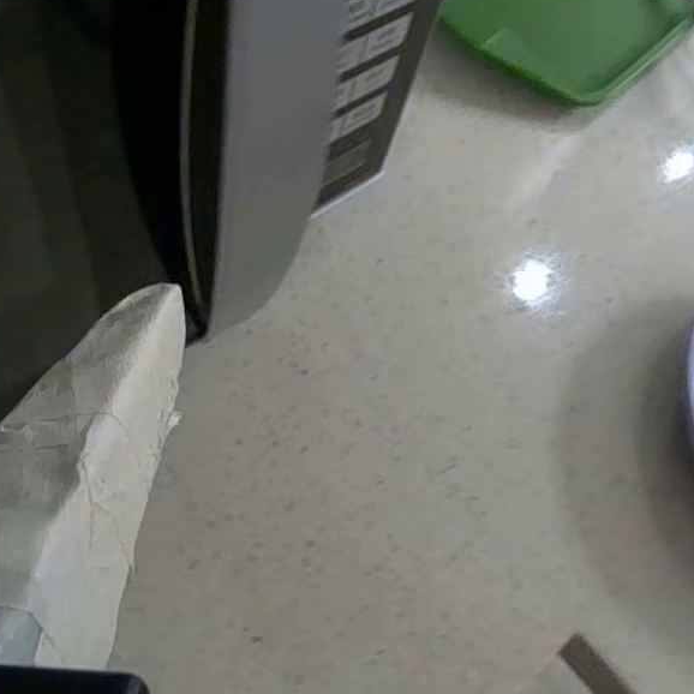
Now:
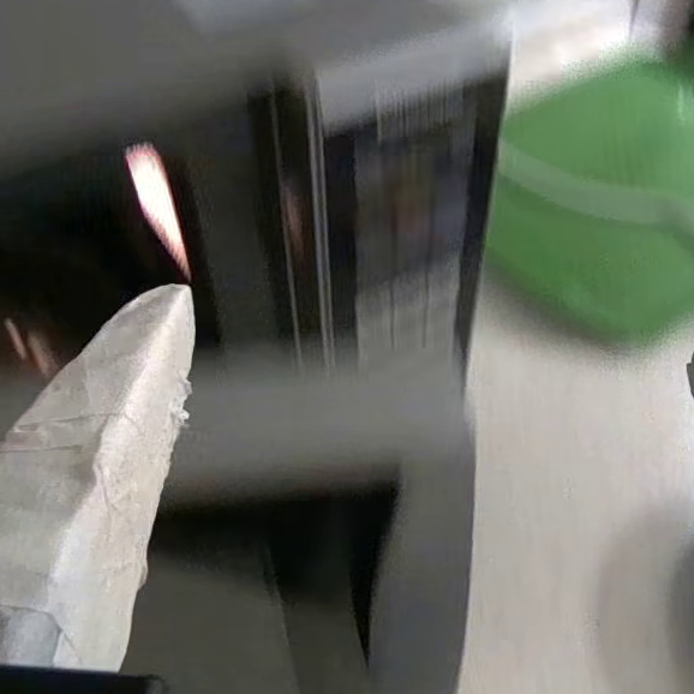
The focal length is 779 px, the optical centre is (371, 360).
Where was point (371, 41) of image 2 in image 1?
out of view
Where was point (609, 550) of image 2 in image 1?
[570, 371]
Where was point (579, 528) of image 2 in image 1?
[534, 346]
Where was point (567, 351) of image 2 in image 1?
[502, 112]
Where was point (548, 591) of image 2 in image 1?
[504, 428]
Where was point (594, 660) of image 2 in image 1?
[564, 508]
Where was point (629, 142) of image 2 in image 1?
out of view
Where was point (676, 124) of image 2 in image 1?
out of view
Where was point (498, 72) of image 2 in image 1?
out of view
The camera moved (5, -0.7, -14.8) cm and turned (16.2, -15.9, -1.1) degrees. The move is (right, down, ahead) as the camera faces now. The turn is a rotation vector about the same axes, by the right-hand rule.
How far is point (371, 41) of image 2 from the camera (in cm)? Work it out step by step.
Match in image 1: out of view, so can't triangulate
Depth by eye ≈ 30.0 cm
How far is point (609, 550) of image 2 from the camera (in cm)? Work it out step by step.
Match in image 1: (570, 371)
Lens distortion: small
Corrected for the turn = (570, 371) rotated by (-16.2, 15.9, 1.1) degrees = (841, 623)
Parallax in x = 841 - 609 = 232 px
Pixels from centre = 841 - 371 = 470 px
Depth = (focal length × move right - pixels from centre × move ahead) / parallax = (779 × 5 - 470 × (-14.8)) / 232 = (3895 - (-6956)) / 232 = 10851 / 232 = 46.8 cm
